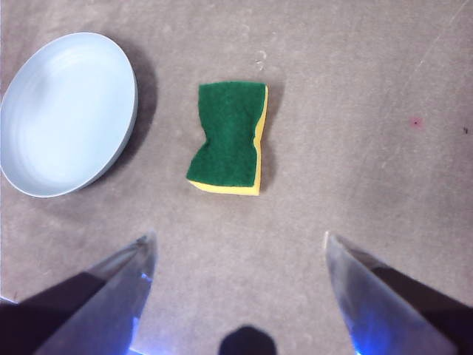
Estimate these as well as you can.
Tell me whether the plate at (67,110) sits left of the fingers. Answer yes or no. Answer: yes
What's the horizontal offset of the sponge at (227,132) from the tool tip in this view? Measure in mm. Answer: 13 mm to the left
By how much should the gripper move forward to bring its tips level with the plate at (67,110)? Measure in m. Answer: 0.294 m
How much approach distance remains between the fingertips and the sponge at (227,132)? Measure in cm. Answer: 18.3 cm
